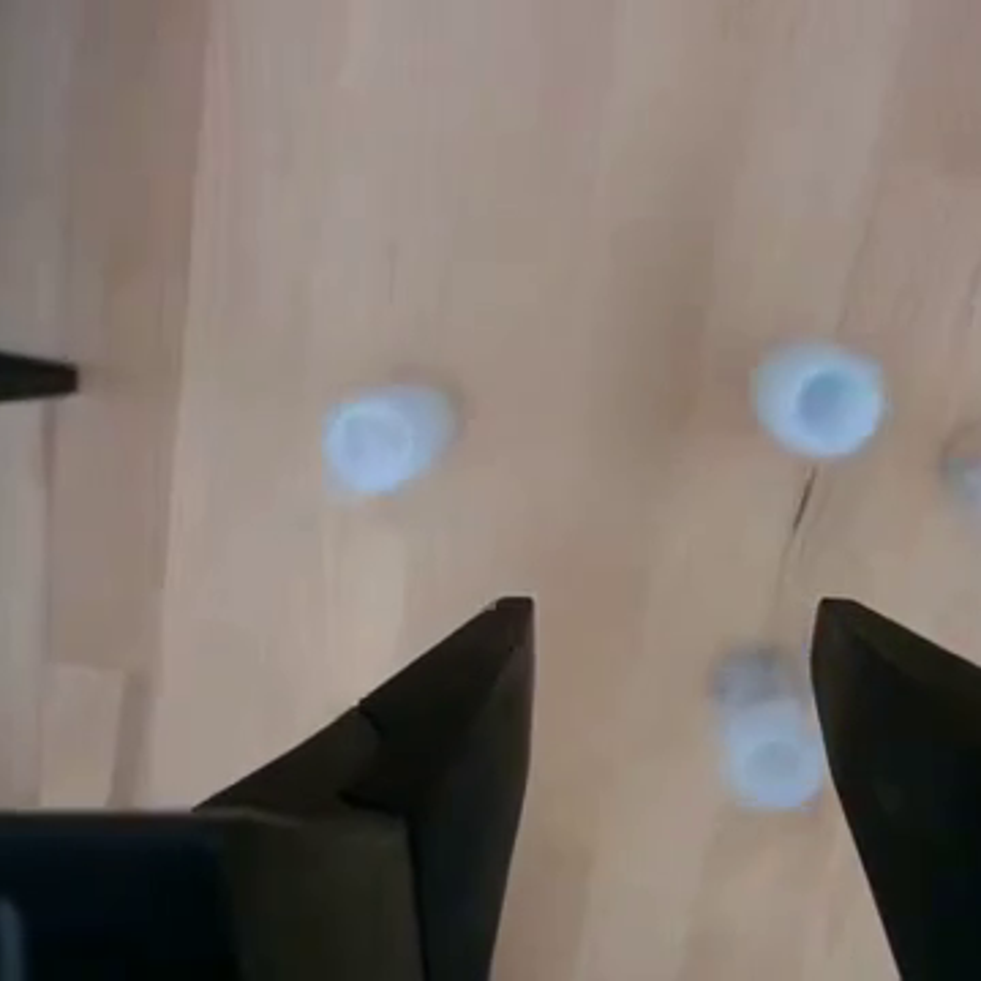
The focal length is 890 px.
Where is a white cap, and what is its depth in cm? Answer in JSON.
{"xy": [393, 423], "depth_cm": 26.8}
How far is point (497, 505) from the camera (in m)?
0.33
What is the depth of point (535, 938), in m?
0.38
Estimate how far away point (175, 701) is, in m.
0.35
